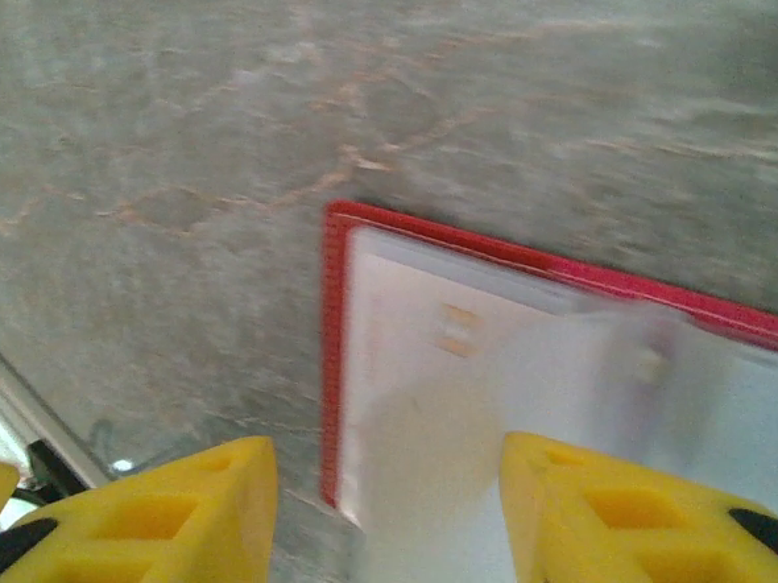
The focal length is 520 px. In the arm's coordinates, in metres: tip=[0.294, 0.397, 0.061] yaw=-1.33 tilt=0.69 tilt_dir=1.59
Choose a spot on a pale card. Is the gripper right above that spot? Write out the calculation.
Pale card: pixel (431, 387)
Spot straight below the gripper: (478, 378)
Offset right in the image ≈ -0.012 m
Offset up in the image ≈ -0.005 m
Image right, in the arm's axes = (cos(yaw), sin(yaw)) = (cos(-1.33), sin(-1.33)) = (0.238, -0.971)
Image up, in the arm's axes = (-sin(yaw), cos(yaw)) = (0.971, 0.238)
Move = offset right · image right + offset up · image up = -0.012 · (0.238, -0.971) + (-0.005) · (0.971, 0.238) = (-0.008, 0.010) m
New position = tip + move = (0.294, 0.397) + (-0.008, 0.010) = (0.286, 0.407) m
Length of the move = √((-0.008)² + 0.010²) = 0.013 m
Lined up (within 0.02 m)? 0.013 < 0.02, so yes
